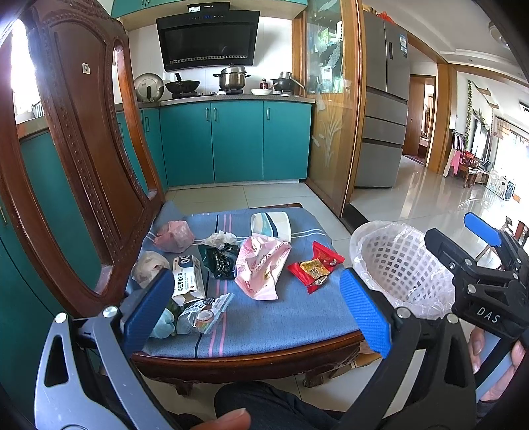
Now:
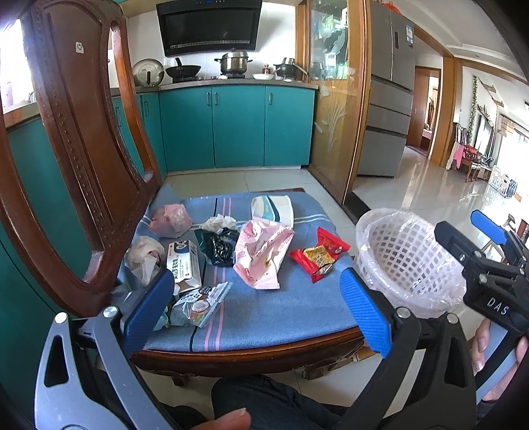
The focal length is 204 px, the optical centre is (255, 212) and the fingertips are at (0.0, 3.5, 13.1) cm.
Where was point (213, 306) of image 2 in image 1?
[216, 316]
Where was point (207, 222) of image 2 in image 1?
[209, 238]
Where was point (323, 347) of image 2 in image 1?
[320, 352]
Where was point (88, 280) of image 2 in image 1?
[99, 292]
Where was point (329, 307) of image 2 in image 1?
[324, 316]
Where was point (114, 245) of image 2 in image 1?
[122, 260]
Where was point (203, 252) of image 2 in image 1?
[206, 266]
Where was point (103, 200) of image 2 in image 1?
[112, 217]
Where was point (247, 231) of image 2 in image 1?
[247, 247]
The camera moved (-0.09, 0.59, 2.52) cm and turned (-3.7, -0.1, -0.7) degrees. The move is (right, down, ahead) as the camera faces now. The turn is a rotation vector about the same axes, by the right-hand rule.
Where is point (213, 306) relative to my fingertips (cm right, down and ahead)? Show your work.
Match in image 1: (216, 316)
Lens distortion: too large to triangulate
Depth by eye ≈ 22.2 cm
Right of the camera ≈ -5.1 cm
Down from the camera ≈ 11.2 cm
From the fingertips = (right, down, depth) − fingertips = (-5.1, 11.2, 22.2) − (0.0, 3.5, 13.1) = (-5.1, 7.7, 9.1) cm
Between the fingers? no
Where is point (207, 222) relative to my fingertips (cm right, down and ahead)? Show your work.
Match in image 1: (209, 238)
Lens distortion: small
Corrected for the turn = (209, 238) rotated by (3.7, 0.1, 0.7) degrees = (209, 224)
Shift in x = 209 − 207 = 2 px, too small to triangulate
Depth by eye ≈ 36.7 cm
Right of the camera ≈ -8.8 cm
Down from the camera ≈ 1.8 cm
From the fingertips = (right, down, depth) − fingertips = (-8.8, 1.8, 36.7) − (0.0, 3.5, 13.1) = (-8.8, -1.7, 23.6) cm
Between the fingers? no
